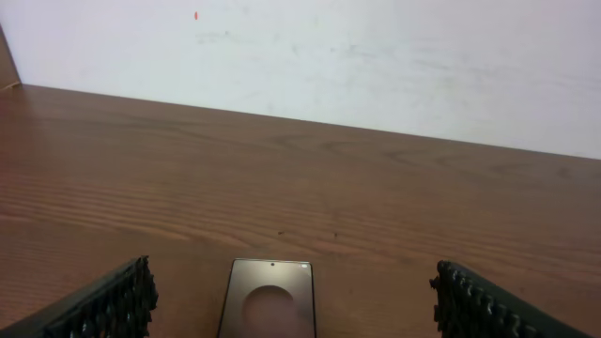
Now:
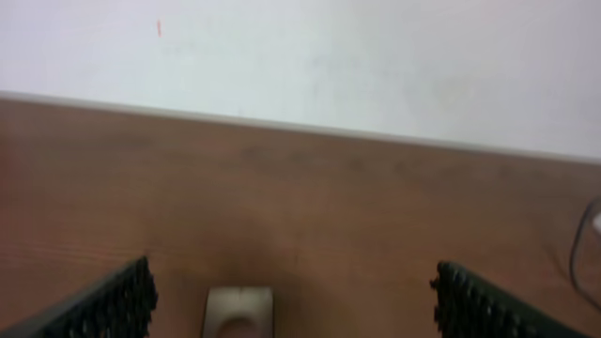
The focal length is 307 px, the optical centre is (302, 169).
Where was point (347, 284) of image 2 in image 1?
[396, 262]
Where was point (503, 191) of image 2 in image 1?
[559, 188]
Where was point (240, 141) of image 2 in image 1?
[269, 132]
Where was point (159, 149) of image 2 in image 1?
[186, 134]
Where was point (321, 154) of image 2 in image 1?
[354, 147]
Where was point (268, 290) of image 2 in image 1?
[305, 262]
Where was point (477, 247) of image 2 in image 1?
[542, 237]
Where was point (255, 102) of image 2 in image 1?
[285, 96]
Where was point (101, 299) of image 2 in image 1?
on the gripper
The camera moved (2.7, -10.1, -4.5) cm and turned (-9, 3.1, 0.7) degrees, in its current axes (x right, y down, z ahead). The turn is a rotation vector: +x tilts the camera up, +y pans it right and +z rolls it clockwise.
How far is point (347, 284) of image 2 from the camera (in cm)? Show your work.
Same point in image 1: (396, 262)
Lens distortion: small
Without the rotation = (396, 262) rotated by (9, -3.1, -0.7) degrees = (376, 209)
Disparity in y = 209 − 284 = -75 px
Pixels from centre = 209 − 169 = 40 px
Depth = (focal length × move down − pixels from centre × move ahead) ÷ disparity = (307 × (-10.1) − 40 × (-4.5)) ÷ (-75) = (-3100.7 − (-180)) ÷ (-75) = -2920.7 ÷ (-75) = 38.9 cm
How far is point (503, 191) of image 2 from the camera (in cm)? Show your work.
Same point in image 1: (559, 188)
Lens distortion: small
Without the rotation = (559, 188) rotated by (9, -3.1, -0.7) degrees = (533, 137)
Disparity in y = 137 − 191 = -54 px
Pixels from centre = 137 − 169 = -32 px
Depth = (focal length × move down − pixels from centre × move ahead) ÷ disparity = (307 × (-10.1) − (-32) × (-4.5)) ÷ (-54) = (-3100.7 − 144) ÷ (-54) = -3244.7 ÷ (-54) = 60.1 cm
